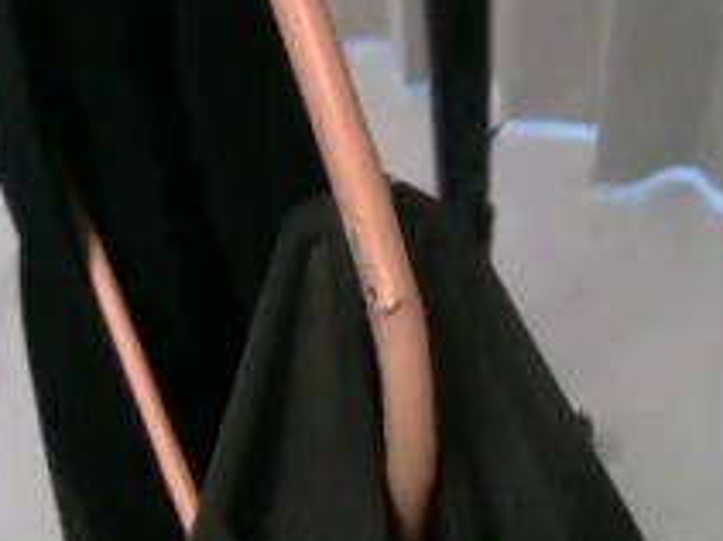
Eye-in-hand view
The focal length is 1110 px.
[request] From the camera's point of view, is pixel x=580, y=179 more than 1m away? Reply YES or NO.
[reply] YES
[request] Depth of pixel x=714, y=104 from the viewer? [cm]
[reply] 137.2cm
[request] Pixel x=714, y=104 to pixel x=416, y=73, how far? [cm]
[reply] 46.6cm
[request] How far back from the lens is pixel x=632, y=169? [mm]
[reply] 1482mm
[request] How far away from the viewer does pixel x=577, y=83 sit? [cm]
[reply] 151.2cm
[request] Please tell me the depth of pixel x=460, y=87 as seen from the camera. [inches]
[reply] 29.5in
